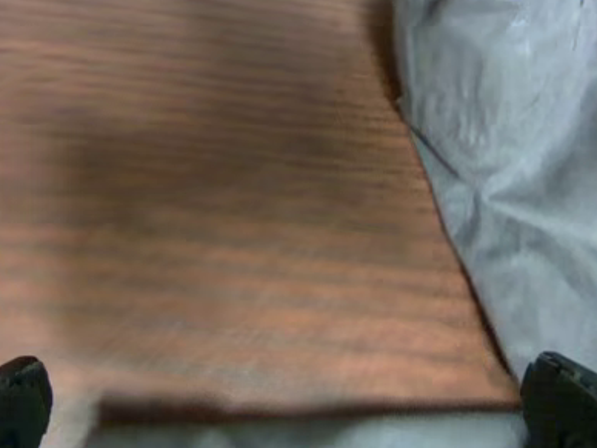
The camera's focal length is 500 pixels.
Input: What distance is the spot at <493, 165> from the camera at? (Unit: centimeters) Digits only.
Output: 22.1
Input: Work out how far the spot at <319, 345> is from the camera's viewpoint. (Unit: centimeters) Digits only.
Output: 19.4
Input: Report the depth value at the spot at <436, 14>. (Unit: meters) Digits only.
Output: 0.181
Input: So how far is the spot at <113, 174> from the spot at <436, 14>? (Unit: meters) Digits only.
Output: 0.134
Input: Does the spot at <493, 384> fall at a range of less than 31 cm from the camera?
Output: Yes
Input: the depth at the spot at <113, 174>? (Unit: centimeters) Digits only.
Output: 18.6
